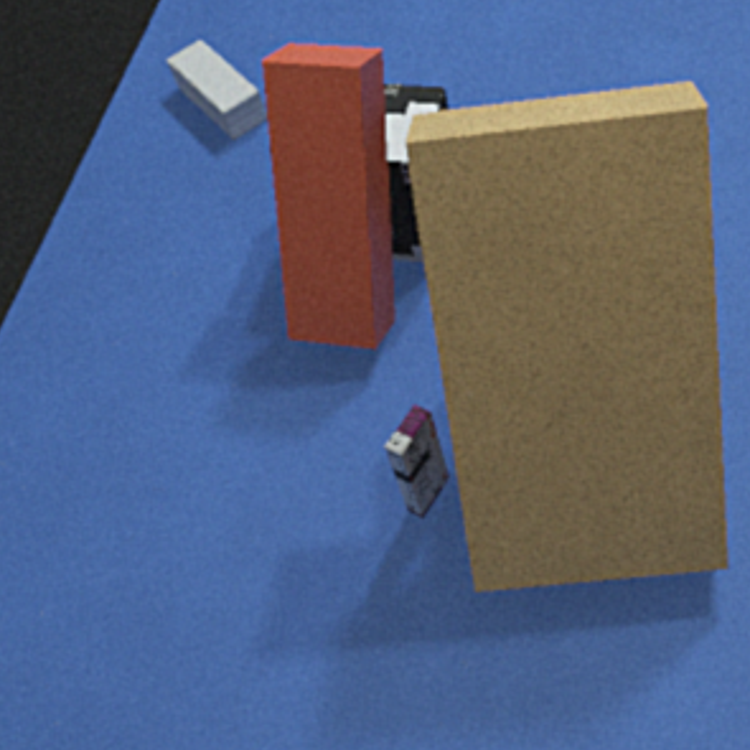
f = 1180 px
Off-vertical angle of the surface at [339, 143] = 27°
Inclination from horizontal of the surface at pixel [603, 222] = 60°
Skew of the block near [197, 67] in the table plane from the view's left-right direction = 54°
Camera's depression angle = 54°
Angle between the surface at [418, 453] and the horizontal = 89°
